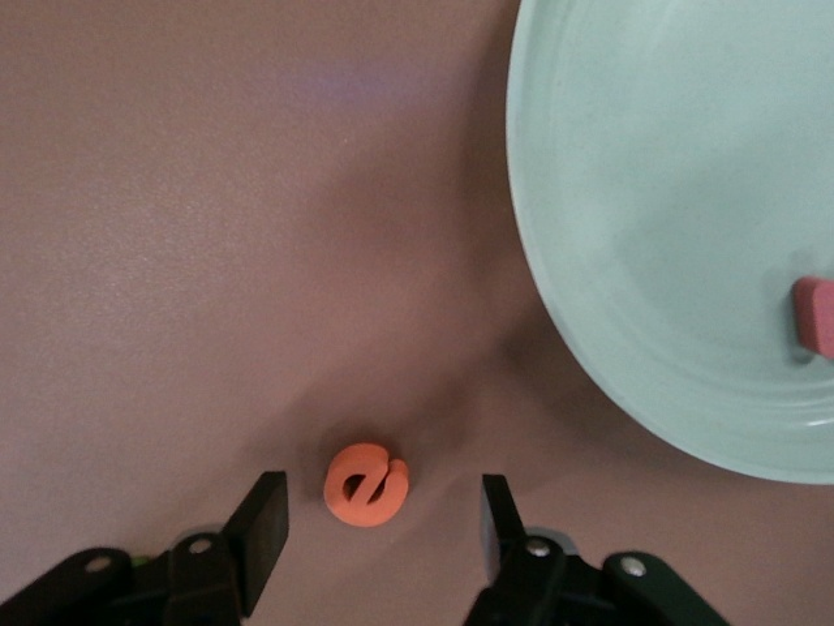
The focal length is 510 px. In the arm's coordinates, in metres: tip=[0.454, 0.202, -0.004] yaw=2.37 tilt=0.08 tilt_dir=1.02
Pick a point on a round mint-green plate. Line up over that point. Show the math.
Round mint-green plate: pixel (670, 123)
Where the gripper would land: (387, 498)
Error right in the image ≈ 0.084 m
Error up in the image ≈ 0.115 m
Image right, in the arm's axes = (cos(yaw), sin(yaw)) = (cos(2.37), sin(2.37)) = (-0.717, 0.697)
Image up, in the arm's axes = (-sin(yaw), cos(yaw)) = (-0.697, -0.717)
Move = error right * image right + error up * image up = 0.084 * (-0.717, 0.697) + 0.115 * (-0.697, -0.717) = (-0.140, -0.024) m
Goal = tip + move = (0.454, 0.202) + (-0.140, -0.024) = (0.314, 0.178) m
Length of the move = sqrt((-0.140)^2 + (-0.024)^2) = 0.142 m
Already lined up (within 0.02 m)? 0.142 >= 0.02, so no
